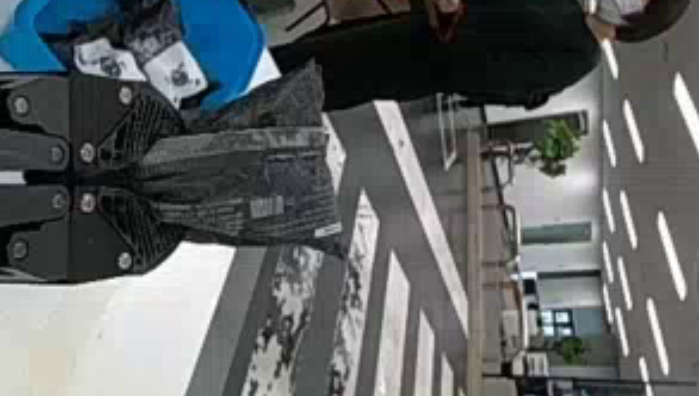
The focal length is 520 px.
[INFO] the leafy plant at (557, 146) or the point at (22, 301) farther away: the leafy plant at (557, 146)
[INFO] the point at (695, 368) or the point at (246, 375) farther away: the point at (695, 368)
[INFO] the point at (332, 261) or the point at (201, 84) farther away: the point at (332, 261)
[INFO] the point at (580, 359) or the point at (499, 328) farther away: the point at (580, 359)
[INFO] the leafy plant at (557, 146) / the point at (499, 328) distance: 3.17 meters
